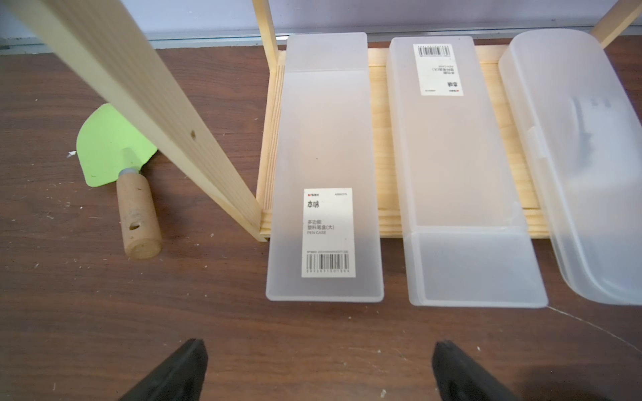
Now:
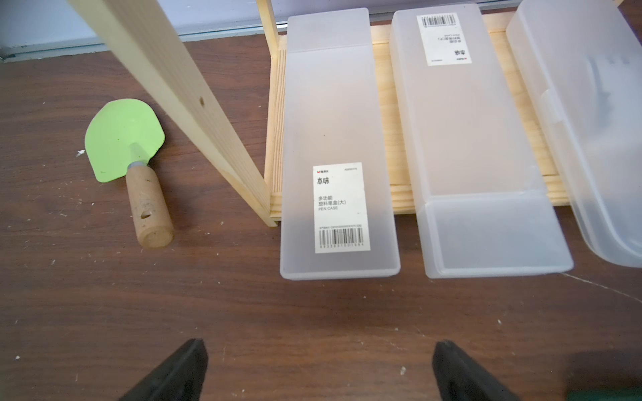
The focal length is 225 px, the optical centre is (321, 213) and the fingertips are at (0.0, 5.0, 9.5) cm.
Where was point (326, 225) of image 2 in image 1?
[314, 249]
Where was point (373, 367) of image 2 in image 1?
[354, 388]
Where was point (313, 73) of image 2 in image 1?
[309, 94]
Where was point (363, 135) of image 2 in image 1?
[355, 160]
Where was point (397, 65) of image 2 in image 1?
[392, 91]
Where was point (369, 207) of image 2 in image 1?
[357, 233]
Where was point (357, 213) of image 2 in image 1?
[345, 239]
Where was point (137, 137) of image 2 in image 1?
[131, 141]
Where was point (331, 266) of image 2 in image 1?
[316, 291]
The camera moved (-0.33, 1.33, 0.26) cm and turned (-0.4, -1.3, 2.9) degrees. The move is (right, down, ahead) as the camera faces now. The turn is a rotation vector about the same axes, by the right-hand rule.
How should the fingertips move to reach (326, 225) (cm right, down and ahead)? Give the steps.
In image 1: (314, 249)
Lens distortion: small, but non-square pixels can throw off triangulation
Depth ≈ 13.7 cm
Right of the camera = (x − centre x) × depth / focal length = (326 − 321) × 13.7 / 225 = 0.3 cm
Down from the camera = (y − centre y) × depth / focal length = (225 − 213) × 13.7 / 225 = 0.7 cm
Offset = (right, down, depth) − fingertips = (0.3, 0.7, 13.7) − (0.0, 5.0, 9.5) = (0.3, -4.3, 4.2) cm
Would the fingertips close on that exact spot? no
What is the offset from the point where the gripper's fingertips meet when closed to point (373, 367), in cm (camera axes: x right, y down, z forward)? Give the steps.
In image 1: (354, 388)
Lens distortion: small
Corrected for the turn = (354, 388) rotated by (0.4, 1.3, -2.9) degrees = (368, 384)
Disparity in y = 384 − 367 = 17 px
Pixels from centre = 384 − 213 = 171 px
Depth = (focal length × move down − pixels from centre × move ahead) / disparity = (225 × 1.33 − 171 × 0.26) / 17 = (299.25 − 44.46) / 17 = 254.79 / 17 = 15.0 cm
Right of the camera ≈ 3.5 cm
Down from the camera ≈ 9.6 cm
Offset = (right, down, depth) − fingertips = (3.5, 9.6, 15.0) − (0.0, 5.0, 9.5) = (3.5, 4.6, 5.5) cm
Would the fingertips close on that exact spot? no
